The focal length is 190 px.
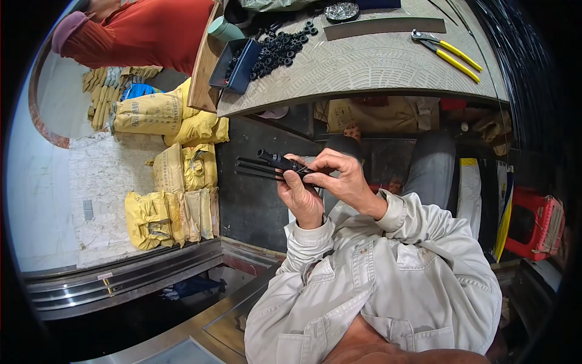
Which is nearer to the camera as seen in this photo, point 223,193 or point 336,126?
point 336,126

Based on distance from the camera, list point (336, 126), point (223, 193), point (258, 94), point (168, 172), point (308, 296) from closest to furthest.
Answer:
point (308, 296) → point (258, 94) → point (336, 126) → point (168, 172) → point (223, 193)

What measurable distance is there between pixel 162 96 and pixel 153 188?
81.5cm

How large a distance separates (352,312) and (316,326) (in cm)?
4.6

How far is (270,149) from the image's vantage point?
128.6 centimetres

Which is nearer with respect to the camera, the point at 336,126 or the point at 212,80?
the point at 212,80

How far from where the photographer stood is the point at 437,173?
38.2 centimetres

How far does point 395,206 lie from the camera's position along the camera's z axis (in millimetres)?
281

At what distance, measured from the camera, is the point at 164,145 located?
1411 millimetres

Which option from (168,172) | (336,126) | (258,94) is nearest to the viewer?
(258,94)

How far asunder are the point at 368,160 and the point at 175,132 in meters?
1.492

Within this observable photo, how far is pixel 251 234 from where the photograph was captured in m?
1.385

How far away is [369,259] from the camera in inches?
9.46

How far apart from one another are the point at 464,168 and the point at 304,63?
91.9 cm

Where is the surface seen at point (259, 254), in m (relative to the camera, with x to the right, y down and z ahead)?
(-0.270, 0.562, 1.381)

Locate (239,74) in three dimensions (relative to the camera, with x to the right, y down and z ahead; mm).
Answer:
(-131, -266, 387)

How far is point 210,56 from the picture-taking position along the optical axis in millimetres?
410

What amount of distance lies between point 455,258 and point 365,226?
0.872 feet

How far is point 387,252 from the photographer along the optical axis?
0.253 meters

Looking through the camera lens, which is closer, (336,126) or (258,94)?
(258,94)

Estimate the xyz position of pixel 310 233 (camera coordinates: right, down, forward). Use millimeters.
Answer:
(31, 89, 321)

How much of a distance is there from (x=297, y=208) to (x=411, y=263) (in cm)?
20.5

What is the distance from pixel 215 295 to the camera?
6.043 feet
